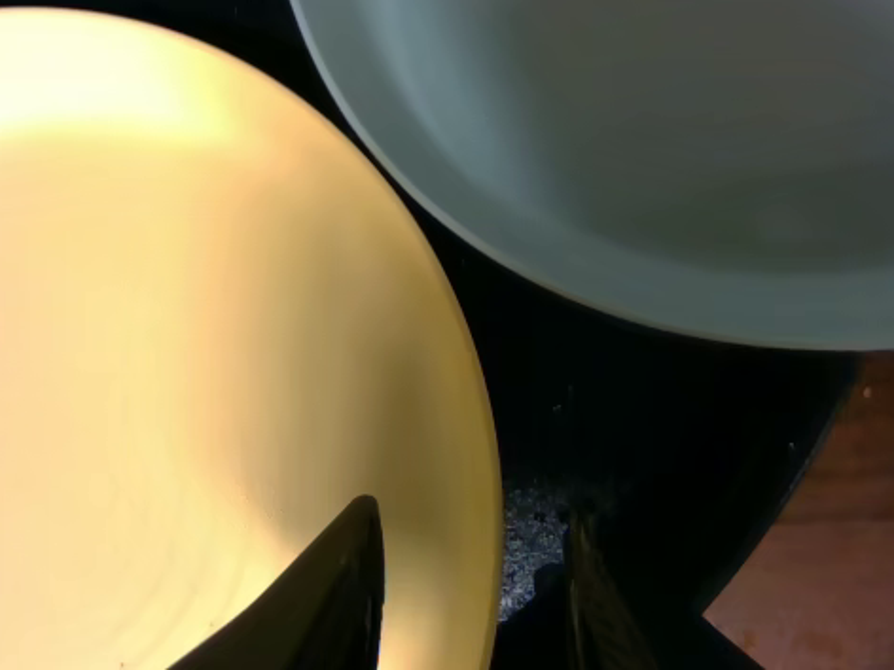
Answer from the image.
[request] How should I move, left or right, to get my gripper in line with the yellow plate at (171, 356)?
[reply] Looks like left.
